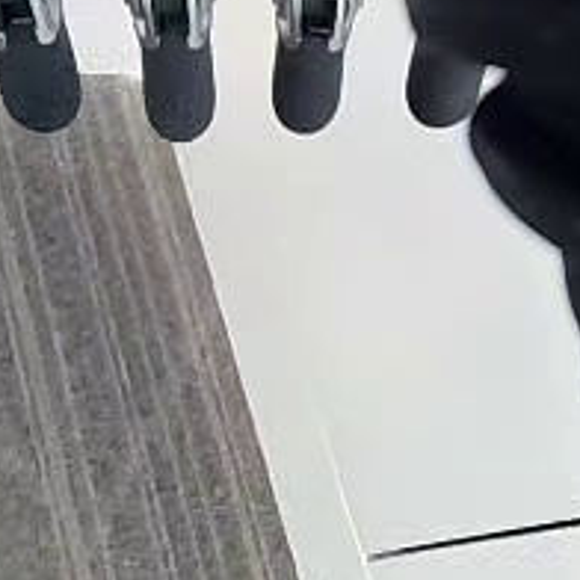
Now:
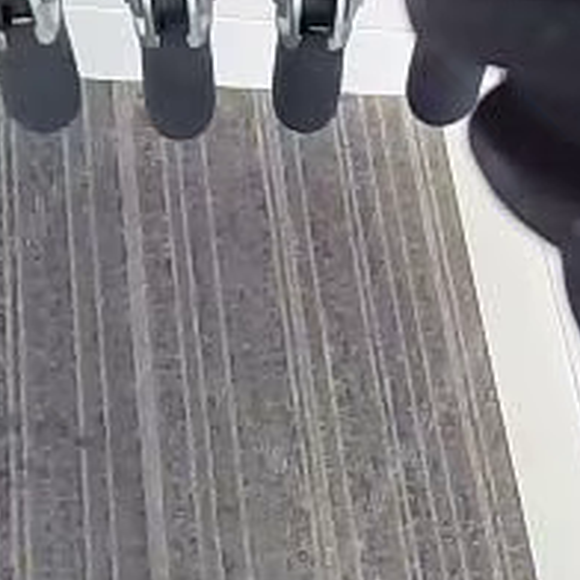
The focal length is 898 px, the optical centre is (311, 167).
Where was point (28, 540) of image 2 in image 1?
out of view
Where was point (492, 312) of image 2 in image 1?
[227, 279]
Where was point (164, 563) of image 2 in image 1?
out of view
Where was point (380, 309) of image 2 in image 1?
[113, 290]
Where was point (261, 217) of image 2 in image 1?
out of view
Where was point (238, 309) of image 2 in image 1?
out of view
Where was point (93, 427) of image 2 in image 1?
out of view
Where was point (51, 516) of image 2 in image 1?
out of view
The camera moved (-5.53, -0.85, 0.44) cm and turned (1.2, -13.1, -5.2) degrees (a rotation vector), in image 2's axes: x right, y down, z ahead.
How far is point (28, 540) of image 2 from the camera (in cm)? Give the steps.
Same point in image 1: out of view, so can't triangulate
Estimated depth: about 56.7 cm
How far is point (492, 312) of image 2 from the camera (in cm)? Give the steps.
Same point in image 1: (227, 279)
Lens distortion: small
Without the rotation = (227, 279) rotated by (-1.2, 13.1, 5.2) degrees = (422, 300)
Shift in x = 422 - 492 = -70 px
Pixels from centre = 422 - 311 = 111 px
Depth = (focal length * move right - pixels from centre * move ahead) / shift = (898 * (-5.53) - 111 * 0.44) / (-70) = (-4965.94 - 48.84) / (-70) = -5014.78 / (-70) = 71.6 cm
